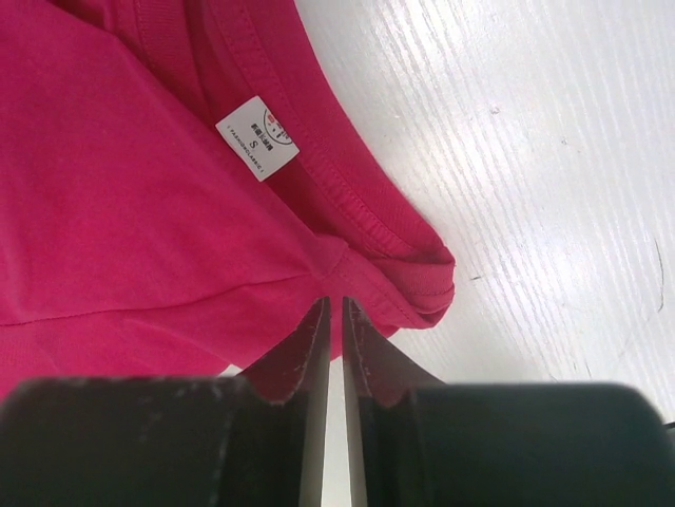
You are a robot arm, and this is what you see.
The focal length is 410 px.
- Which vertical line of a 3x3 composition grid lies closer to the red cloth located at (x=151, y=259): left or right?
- left
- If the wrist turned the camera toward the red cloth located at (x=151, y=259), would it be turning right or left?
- left
